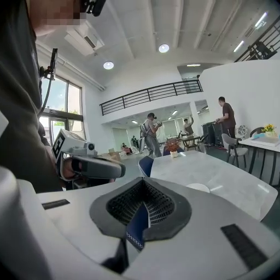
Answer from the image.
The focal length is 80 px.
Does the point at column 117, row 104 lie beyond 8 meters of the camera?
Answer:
No.
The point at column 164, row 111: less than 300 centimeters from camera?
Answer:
No.
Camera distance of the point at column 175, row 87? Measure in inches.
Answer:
150.5 inches.
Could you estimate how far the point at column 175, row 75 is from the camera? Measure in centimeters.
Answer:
367.8 centimeters.
